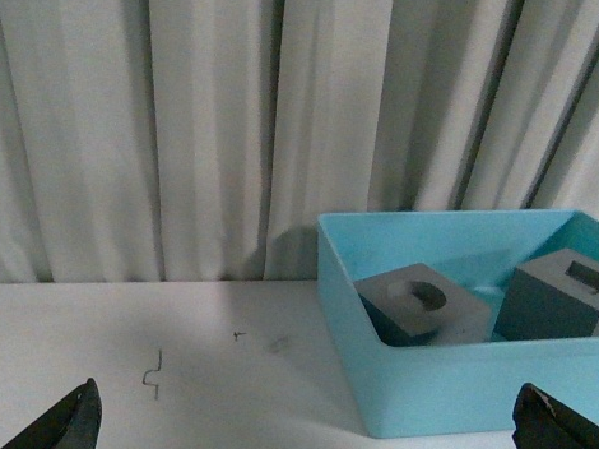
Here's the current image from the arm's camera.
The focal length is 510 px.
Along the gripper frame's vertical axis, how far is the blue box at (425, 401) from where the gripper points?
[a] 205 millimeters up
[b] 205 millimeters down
b

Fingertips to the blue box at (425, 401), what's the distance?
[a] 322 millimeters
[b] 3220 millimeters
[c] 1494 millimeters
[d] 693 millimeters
a

